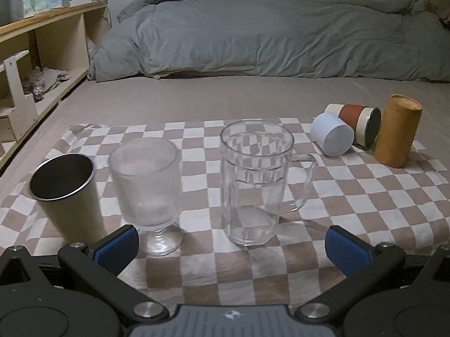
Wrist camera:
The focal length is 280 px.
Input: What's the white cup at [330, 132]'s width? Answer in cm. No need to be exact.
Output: 8 centimeters
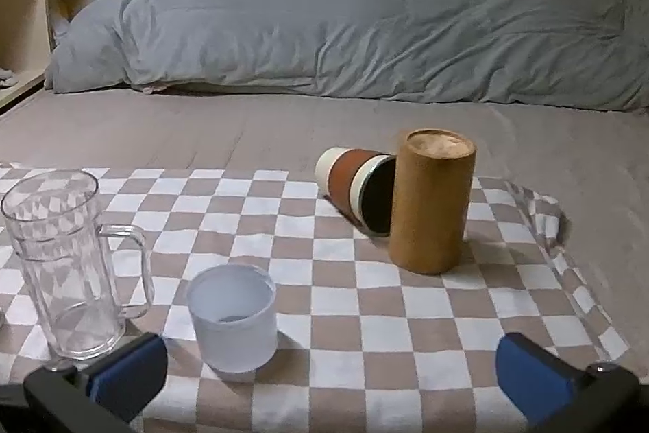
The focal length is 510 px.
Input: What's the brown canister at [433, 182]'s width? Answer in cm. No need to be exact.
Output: 7 centimeters
